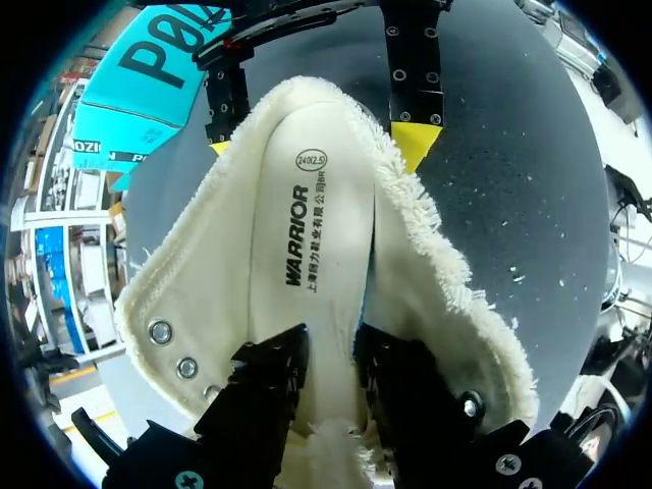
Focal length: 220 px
1. From this vantage point, how far off is the insole seen at <317, 224>? Use a full sentence.
The distance from the camera to the insole seen at <317, 224> comes out to 0.104 meters.
2. I'd like the distance from the camera to the surface at <273, 319>. Answer in a sentence.
As far as I can tell, the surface at <273, 319> is 0.111 meters from the camera.
3. ok so the surface at <267, 107> and the surface at <254, 184>, which one is further away from the camera in this shot
Answer in a sentence.
Comparing the surface at <267, 107> with the surface at <254, 184>, the object at greater depth is the surface at <254, 184>.
4. Depth reading at the surface at <295, 291>? Answer in a sentence.
From where the picture was taken, the surface at <295, 291> is about 0.109 meters away.
